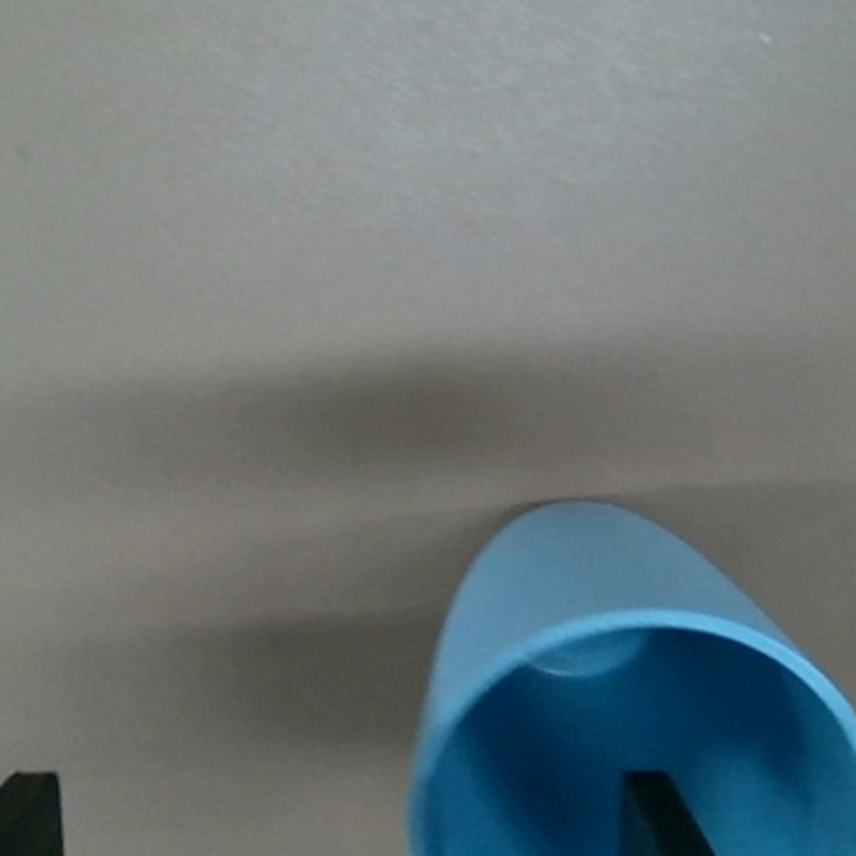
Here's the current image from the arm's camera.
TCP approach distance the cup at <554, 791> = 5 cm
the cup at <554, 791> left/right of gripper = Right
